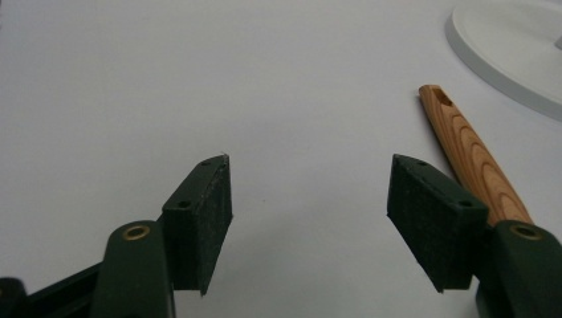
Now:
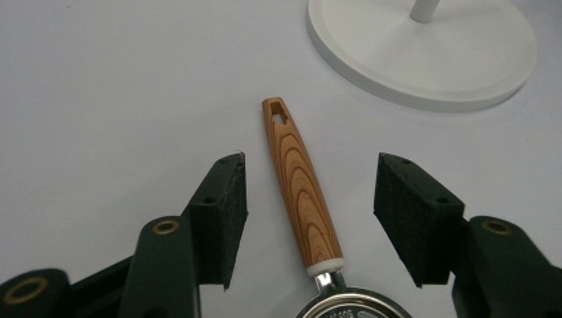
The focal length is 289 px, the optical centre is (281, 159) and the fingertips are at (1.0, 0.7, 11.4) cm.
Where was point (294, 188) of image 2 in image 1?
[476, 160]
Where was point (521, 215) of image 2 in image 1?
out of view
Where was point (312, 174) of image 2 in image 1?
[488, 152]
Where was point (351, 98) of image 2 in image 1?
[501, 103]
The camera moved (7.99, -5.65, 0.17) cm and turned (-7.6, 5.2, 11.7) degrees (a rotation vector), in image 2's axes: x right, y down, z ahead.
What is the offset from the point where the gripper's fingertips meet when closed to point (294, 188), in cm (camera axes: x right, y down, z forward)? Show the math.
Match in image 1: (476, 160)
Lens distortion: small
Without the rotation = (476, 160) rotated by (7.6, -5.2, -11.7) degrees = (435, 87)
Shift in x = 435 - 294 = 141 px
Pixels from centre = 435 - 281 = 154 px
Depth = (focal length × move right - pixels from centre × move ahead) / shift = (289 × 7.99 - 154 × 0.17) / 141 = (2309.11 - 26.18) / 141 = 2282.93 / 141 = 16.2 cm
Right of the camera = (x - centre x) × depth / focal length = (294 - 281) × 16.2 / 289 = 0.7 cm
Down from the camera = (y - centre y) × depth / focal length = (188 - 159) × 16.2 / 289 = 1.6 cm
From the fingertips = (right, down, depth) - fingertips = (0.7, 1.6, 16.2) - (1.0, 0.7, 11.4) = (-0.3, 0.9, 4.8) cm
Would the fingertips close on that exact spot? no
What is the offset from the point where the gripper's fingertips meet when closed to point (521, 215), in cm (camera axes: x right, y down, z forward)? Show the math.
Match in image 1: out of view, so can't triangulate
Depth by eye ≈ 17.9 cm
Right of the camera ≈ 15.1 cm
Down from the camera ≈ 3.5 cm
From the fingertips = (right, down, depth) - fingertips = (15.1, 3.5, 17.9) - (1.0, 0.7, 11.4) = (14.1, 2.8, 6.5) cm
Would the fingertips close on that exact spot? no
